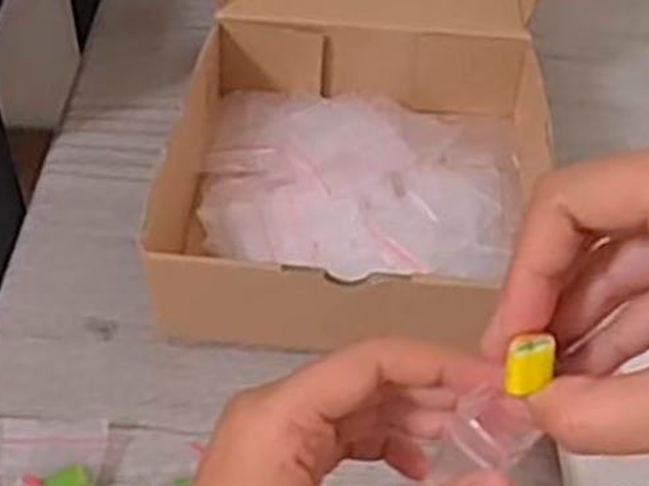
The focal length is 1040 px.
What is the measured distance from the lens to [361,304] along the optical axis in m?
0.41

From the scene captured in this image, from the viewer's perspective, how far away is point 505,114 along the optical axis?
535 millimetres

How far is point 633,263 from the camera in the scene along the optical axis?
261 millimetres

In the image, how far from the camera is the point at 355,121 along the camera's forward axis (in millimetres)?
518

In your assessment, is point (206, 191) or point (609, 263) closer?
point (609, 263)

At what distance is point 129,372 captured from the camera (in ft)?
1.44

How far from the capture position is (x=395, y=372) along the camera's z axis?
0.29 m

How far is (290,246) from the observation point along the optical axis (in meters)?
0.46

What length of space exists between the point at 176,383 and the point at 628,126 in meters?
0.28

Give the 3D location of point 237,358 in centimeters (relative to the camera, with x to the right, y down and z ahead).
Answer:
(-3.6, 4.8, 44.6)

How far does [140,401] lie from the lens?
43.1 cm

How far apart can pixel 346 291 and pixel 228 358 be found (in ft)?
0.23

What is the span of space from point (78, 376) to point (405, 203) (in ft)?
0.55

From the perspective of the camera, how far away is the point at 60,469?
1.313 ft

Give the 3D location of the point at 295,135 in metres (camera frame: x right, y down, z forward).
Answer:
(-0.014, -0.053, 0.511)

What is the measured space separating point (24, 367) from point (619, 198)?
11.45 inches

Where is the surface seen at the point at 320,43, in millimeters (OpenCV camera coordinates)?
(-2, -101, 520)

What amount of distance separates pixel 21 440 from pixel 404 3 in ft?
0.94

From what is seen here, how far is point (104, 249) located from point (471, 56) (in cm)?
20.2
